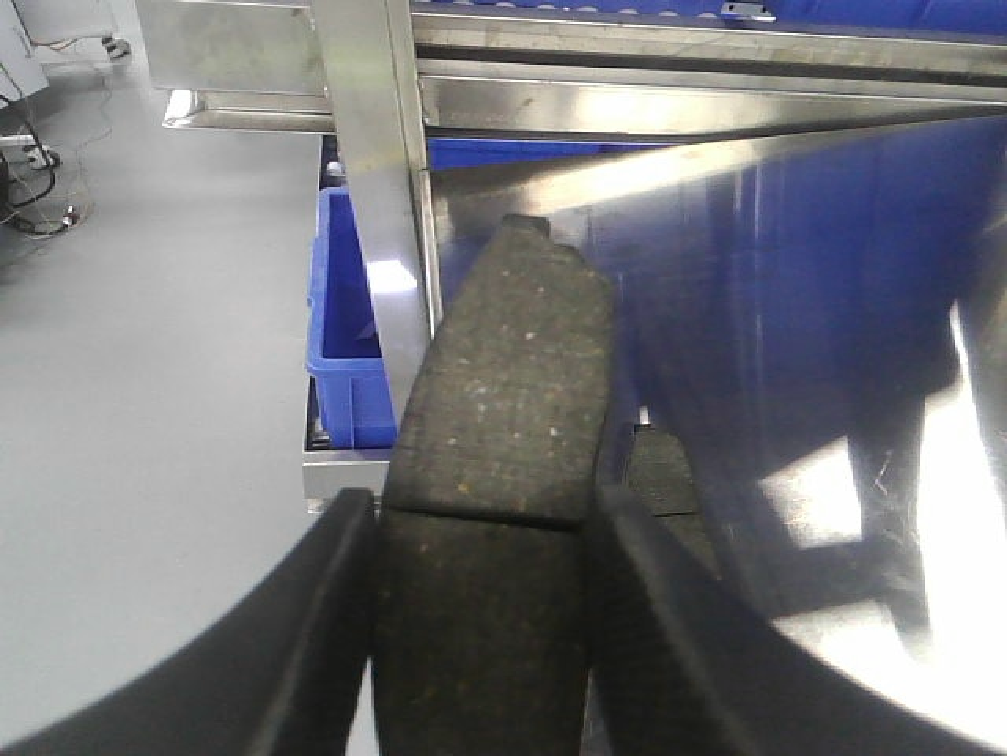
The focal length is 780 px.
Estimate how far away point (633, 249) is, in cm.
51.4
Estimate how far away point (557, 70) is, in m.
0.580
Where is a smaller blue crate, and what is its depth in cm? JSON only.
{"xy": [362, 413], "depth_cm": 90.8}
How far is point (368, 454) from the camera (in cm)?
94.9
